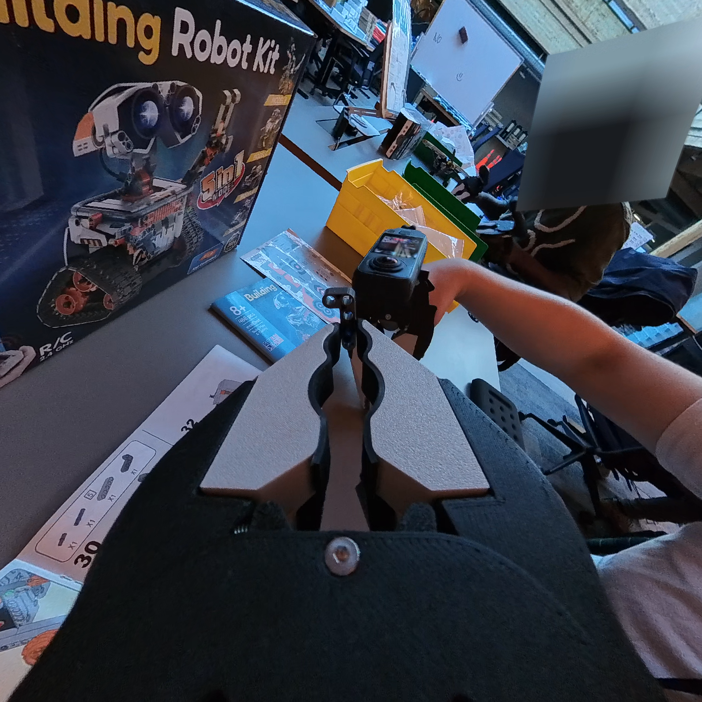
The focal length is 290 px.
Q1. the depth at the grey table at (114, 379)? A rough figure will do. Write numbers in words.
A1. Twenty-three centimetres.

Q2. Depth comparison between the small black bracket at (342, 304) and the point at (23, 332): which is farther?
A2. The point at (23, 332).

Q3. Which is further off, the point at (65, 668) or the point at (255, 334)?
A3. The point at (255, 334).

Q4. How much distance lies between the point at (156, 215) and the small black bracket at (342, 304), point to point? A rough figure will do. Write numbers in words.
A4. Seventeen centimetres.

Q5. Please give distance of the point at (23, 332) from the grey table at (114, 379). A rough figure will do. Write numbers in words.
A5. Six centimetres.

